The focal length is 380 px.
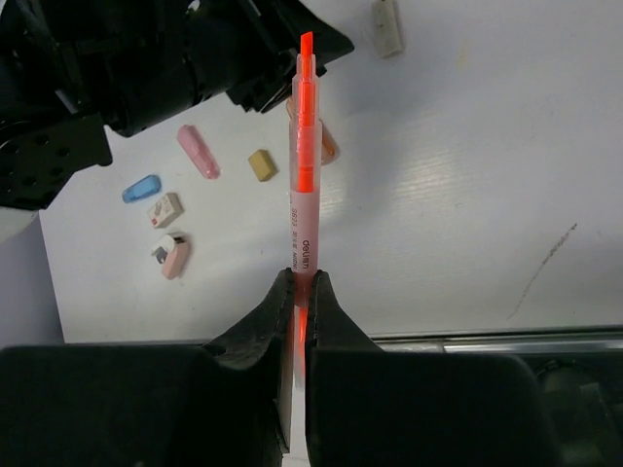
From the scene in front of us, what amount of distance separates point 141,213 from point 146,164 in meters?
0.077

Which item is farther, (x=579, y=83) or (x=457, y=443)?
(x=579, y=83)

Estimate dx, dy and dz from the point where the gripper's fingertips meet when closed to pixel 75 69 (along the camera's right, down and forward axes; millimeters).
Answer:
(-117, -100, 40)

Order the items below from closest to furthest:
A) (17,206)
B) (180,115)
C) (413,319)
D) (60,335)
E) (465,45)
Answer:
(17,206) < (465,45) < (413,319) < (180,115) < (60,335)

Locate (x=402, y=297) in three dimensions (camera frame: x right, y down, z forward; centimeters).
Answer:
(8.5, 6.9, 39.4)

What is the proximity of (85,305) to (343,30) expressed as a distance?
26.09 inches

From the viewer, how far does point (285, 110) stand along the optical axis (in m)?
0.439

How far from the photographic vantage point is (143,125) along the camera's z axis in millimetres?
235

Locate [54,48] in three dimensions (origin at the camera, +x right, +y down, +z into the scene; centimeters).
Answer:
(-13.1, -9.0, 18.5)

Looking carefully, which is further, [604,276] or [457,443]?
[604,276]

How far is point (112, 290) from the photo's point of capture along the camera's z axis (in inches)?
25.95

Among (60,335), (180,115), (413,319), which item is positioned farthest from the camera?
(60,335)

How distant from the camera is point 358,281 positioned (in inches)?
16.42

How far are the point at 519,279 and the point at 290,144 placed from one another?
0.296 m

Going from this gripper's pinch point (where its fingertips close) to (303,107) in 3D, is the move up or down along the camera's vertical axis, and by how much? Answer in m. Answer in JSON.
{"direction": "up", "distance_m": 0.054}

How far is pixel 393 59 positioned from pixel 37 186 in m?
0.313

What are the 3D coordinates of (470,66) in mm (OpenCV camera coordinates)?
(134, -146, 336)

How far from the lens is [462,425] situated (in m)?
0.030

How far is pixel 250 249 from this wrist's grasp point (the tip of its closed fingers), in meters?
0.350

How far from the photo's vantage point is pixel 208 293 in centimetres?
53.8

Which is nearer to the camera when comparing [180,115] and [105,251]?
[180,115]

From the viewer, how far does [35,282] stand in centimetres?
77.7

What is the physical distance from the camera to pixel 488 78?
0.331 m

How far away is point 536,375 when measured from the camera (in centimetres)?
32.0

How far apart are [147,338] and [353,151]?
46.7cm

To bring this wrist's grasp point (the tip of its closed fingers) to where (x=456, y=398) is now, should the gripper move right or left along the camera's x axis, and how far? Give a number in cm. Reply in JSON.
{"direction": "right", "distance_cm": 1.7}

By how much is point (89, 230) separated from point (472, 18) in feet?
2.195
